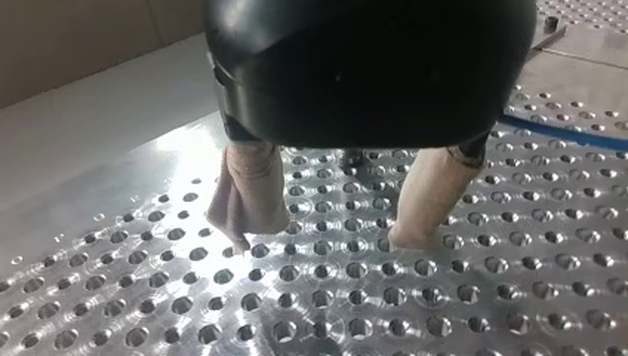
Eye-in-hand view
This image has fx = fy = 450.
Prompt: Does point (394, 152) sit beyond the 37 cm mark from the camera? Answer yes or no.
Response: no

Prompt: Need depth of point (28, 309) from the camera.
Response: about 18.9 cm

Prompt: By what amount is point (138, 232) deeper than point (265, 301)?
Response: about 4.0 cm

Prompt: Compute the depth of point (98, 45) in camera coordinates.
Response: about 222.3 cm

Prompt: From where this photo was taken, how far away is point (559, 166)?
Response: about 23.2 cm

